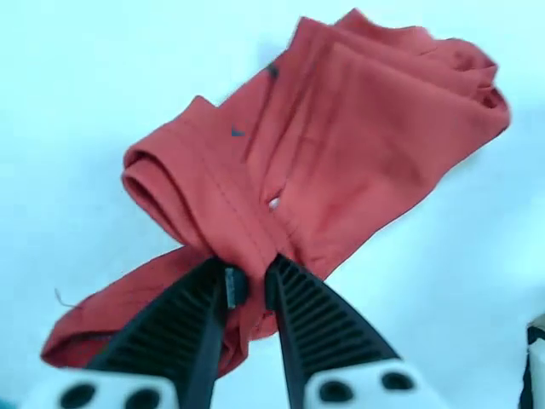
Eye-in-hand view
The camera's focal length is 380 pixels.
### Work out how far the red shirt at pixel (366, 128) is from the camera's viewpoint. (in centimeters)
20.2 centimeters

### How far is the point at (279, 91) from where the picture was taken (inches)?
8.1 inches

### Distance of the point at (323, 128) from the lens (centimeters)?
20.5 centimeters

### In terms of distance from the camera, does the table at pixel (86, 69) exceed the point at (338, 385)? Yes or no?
yes

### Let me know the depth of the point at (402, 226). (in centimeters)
24.5 centimeters

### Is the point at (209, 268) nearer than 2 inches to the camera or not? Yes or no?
no

